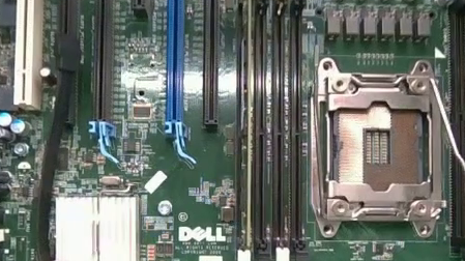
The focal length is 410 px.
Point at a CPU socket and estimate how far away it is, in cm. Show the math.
Pixel: (377, 141)
Edges: (377, 75), (378, 221)
Span in the image = √((378 - 377)² + (221 - 75)²) = 146 px
Real span ≈ 8.3 cm
Distance = focal length · real span / span in the image = 410 · 8.3 / 146 = 23.3 cm
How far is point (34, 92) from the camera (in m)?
0.222
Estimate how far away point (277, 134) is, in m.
0.230
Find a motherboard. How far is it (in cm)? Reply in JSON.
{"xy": [197, 239], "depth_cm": 23.2}
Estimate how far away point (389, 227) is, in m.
0.234
